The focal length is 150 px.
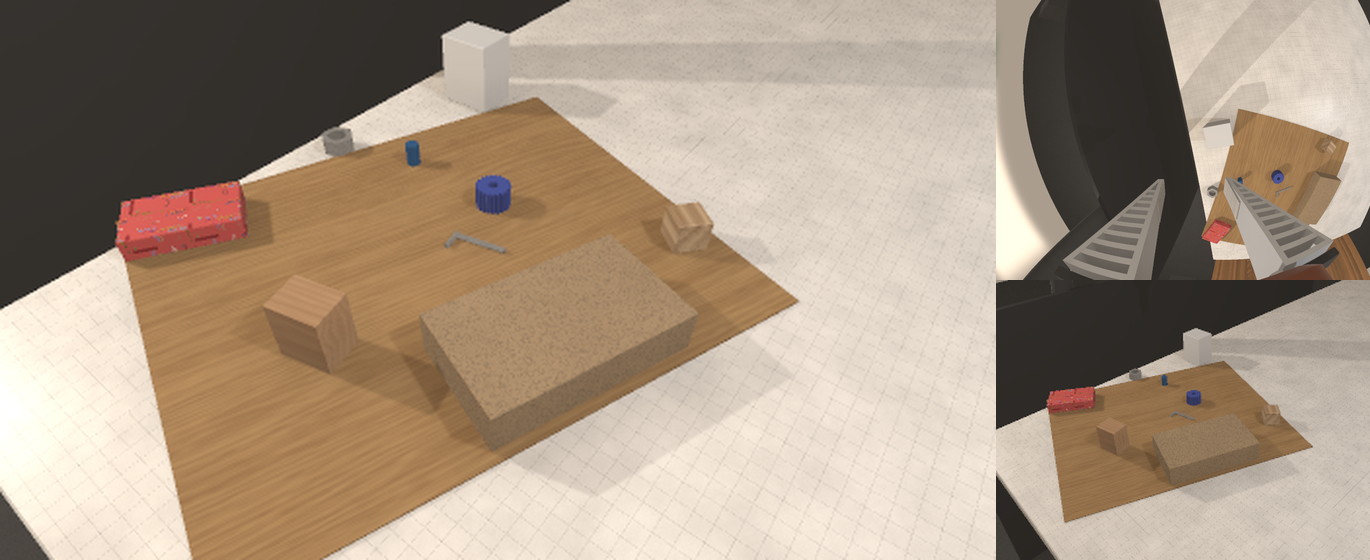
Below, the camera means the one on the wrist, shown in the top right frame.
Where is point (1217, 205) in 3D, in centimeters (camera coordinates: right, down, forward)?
(11.6, 22.0, 46.6)

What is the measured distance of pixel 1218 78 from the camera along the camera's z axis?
37.4 cm

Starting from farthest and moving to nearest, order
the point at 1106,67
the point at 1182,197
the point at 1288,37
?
the point at 1182,197, the point at 1106,67, the point at 1288,37

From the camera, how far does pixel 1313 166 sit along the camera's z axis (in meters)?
0.34

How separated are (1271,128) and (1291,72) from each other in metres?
0.17

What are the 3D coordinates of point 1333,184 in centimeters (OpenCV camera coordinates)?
(46.9, 14.0, 29.1)

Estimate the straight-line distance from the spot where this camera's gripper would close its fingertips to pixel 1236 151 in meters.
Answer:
0.31

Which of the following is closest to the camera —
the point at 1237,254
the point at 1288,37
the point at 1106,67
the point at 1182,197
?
the point at 1288,37

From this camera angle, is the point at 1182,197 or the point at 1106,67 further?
the point at 1182,197

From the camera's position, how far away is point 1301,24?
250 mm

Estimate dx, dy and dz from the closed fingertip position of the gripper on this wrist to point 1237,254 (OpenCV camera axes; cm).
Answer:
(22.9, 46.5, 37.9)

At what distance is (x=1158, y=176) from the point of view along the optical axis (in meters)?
0.69

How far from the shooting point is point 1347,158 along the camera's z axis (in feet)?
0.95

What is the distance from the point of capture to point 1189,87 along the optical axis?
0.40 meters

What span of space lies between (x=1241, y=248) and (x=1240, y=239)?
6.9cm

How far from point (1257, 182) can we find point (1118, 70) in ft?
2.05

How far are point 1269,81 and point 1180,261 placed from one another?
2.40m

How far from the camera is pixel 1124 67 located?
53.8 cm

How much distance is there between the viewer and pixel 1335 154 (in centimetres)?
30.7

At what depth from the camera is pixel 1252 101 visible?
0.36 metres

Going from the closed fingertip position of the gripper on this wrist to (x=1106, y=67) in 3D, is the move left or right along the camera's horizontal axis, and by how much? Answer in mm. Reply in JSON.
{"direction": "left", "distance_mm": 278}

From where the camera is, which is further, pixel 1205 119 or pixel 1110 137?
pixel 1110 137

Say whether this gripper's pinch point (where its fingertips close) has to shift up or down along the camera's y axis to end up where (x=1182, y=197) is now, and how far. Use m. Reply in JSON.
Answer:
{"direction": "down", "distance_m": 0.330}

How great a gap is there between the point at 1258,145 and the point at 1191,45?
33.7 cm

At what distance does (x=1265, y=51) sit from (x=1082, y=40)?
54.2 centimetres

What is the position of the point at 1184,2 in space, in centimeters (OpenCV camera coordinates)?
(0.6, -42.5, 33.3)

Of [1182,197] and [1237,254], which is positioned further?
[1182,197]
